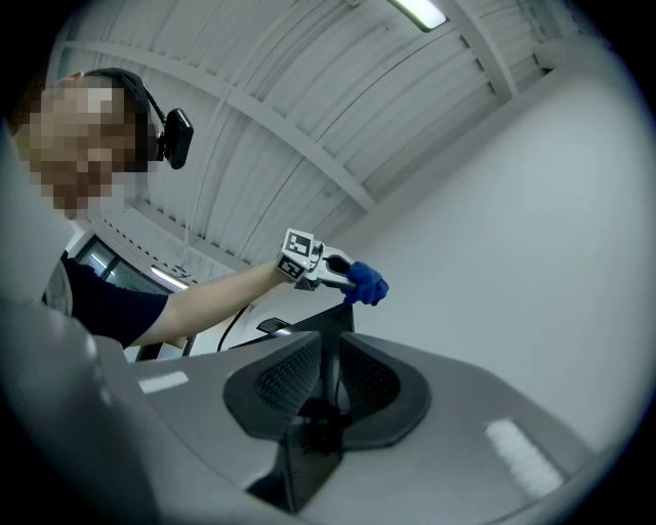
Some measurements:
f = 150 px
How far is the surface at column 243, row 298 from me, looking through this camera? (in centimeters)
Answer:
29.8 cm.
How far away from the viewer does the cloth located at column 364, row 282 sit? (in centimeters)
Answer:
33.0 cm.
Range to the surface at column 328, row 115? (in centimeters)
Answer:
91.6 cm.
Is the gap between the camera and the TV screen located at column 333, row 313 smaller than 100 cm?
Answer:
Yes.
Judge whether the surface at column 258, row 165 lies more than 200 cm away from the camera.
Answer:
No.
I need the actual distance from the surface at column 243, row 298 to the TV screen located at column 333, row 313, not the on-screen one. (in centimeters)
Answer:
23.6 cm.
